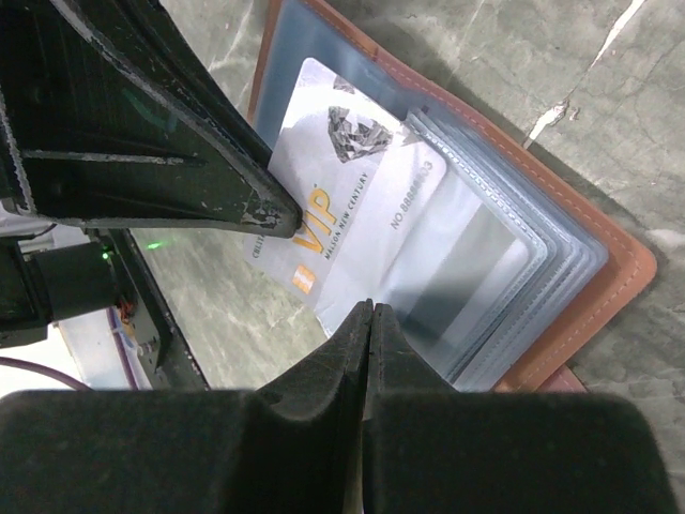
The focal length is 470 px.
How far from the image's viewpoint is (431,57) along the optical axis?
138 mm

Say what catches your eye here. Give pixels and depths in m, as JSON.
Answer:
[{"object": "white VIP credit card", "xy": [341, 182], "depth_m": 0.145}]

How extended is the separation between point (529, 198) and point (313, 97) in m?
0.069

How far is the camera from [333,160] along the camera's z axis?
14.3 centimetres

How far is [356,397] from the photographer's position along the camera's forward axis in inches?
3.14

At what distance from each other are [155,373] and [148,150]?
348mm

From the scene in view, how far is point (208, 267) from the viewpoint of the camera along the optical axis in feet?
1.025

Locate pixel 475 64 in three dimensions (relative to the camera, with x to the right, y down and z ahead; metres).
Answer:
(0.038, -0.054, 0.127)

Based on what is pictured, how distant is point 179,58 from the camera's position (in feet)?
0.478

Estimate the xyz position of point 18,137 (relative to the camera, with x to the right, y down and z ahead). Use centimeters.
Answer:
(-8.9, -3.3, 13.7)

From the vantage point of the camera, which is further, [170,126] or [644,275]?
[170,126]

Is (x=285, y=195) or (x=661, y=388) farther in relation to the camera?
(x=285, y=195)

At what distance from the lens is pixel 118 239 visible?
17.42 inches

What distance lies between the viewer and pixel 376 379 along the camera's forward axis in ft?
0.280

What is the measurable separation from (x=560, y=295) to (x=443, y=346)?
0.039m

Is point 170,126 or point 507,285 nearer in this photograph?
point 507,285

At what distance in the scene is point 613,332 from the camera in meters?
0.113
